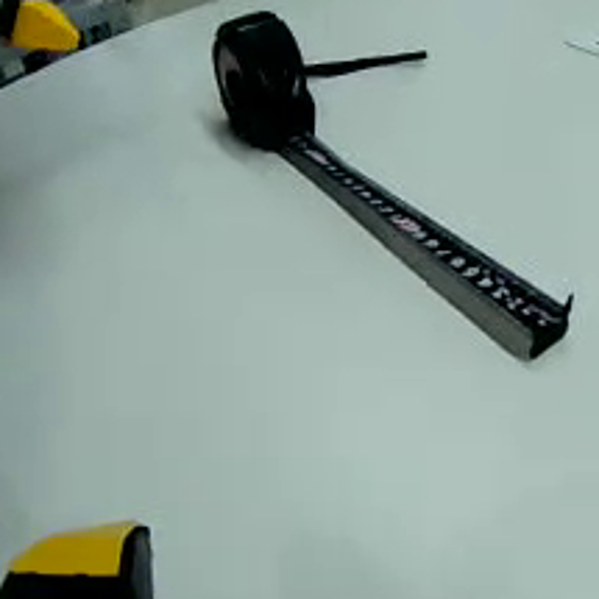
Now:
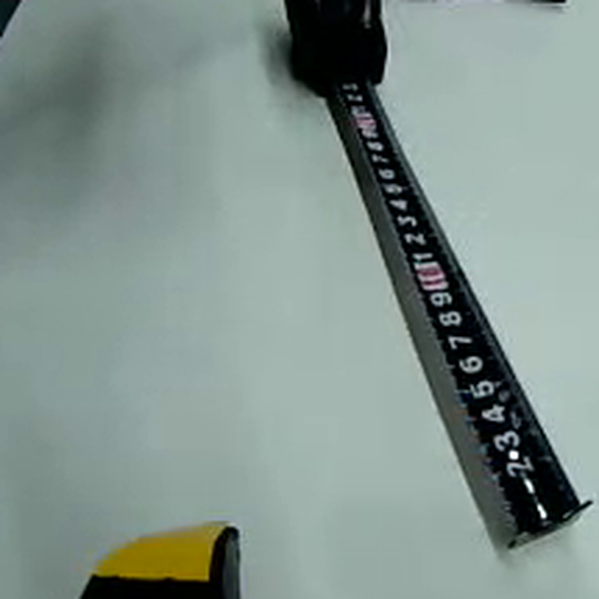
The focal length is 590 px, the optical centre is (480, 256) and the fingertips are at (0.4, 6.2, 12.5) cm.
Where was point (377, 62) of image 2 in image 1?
[310, 119]
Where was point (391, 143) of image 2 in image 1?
[352, 172]
